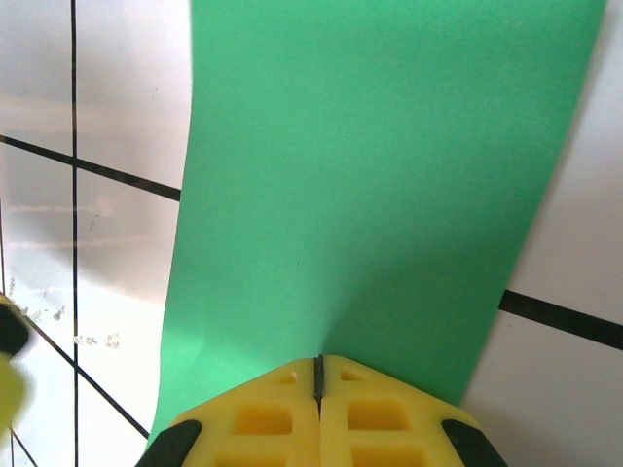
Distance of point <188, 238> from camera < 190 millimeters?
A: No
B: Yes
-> B
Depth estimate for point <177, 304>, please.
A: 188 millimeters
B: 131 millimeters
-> B
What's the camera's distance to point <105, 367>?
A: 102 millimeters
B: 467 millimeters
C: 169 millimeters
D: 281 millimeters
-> C
